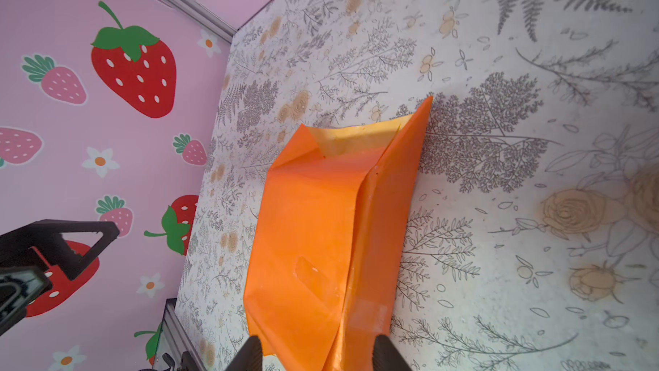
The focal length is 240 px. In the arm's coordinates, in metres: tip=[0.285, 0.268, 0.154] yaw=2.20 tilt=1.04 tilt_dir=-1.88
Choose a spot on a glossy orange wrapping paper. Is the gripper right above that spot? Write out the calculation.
Glossy orange wrapping paper: pixel (322, 273)
Where the gripper would land: (445, 320)
Offset right in the image ≈ -0.054 m
Offset up in the image ≈ 0.033 m
Image right, in the arm's axes = (cos(yaw), sin(yaw)) = (cos(2.20), sin(2.20)) = (-0.589, 0.808)
Image up, in the arm's axes = (-sin(yaw), cos(yaw)) = (-0.808, -0.589)
Move = offset right × image right + offset up × image up = -0.054 × (-0.589, 0.808) + 0.033 × (-0.808, -0.589) = (0.005, -0.063) m
New position = tip + move = (0.285, 0.268) + (0.005, -0.063) = (0.290, 0.205) m
Length of the move = √(0.005² + (-0.063)²) = 0.063 m
Lined up (within 0.02 m)? 0.063 ≥ 0.02, so no
